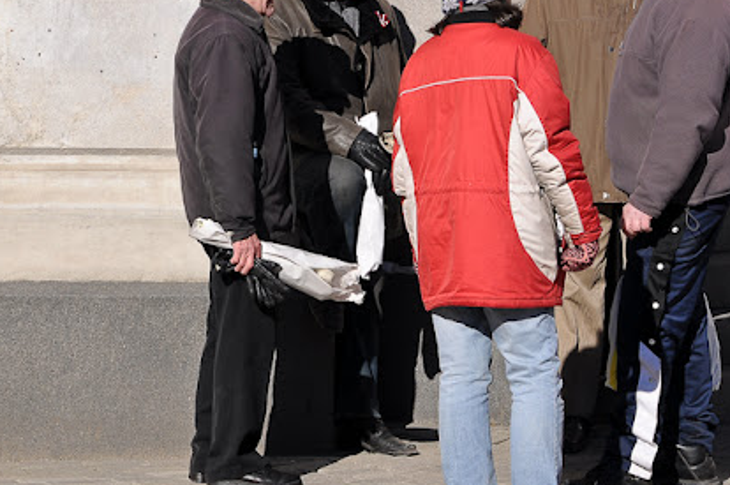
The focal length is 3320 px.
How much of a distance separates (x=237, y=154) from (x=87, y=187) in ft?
6.35

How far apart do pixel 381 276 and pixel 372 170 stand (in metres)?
0.71

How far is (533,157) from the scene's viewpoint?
9.66m

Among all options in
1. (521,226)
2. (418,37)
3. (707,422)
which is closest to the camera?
(521,226)

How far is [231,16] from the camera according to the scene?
11.3 m

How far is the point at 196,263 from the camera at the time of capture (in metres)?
12.8

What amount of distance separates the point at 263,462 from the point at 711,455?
169 centimetres

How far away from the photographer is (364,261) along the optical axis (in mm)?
11998

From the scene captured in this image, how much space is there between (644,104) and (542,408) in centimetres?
149

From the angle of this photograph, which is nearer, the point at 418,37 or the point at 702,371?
the point at 702,371

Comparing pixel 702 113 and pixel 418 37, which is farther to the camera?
pixel 418 37

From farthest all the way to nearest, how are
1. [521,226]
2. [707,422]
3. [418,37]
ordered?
[418,37] > [707,422] > [521,226]

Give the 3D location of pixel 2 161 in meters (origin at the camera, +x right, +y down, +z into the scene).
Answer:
(-1.39, -0.31, 12.74)

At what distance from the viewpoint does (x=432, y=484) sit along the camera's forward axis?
452 inches

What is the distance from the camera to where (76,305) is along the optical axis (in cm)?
1221

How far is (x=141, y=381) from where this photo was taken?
12.3 m

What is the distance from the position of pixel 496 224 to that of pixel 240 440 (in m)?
1.97

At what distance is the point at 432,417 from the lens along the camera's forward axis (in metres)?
13.0

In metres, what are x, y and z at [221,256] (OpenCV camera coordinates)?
(-0.49, 0.05, 11.22)

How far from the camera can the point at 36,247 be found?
12.7 metres

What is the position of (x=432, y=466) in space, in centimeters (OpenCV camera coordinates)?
(25, 81, 1203)

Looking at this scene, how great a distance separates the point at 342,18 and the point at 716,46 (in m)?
2.22
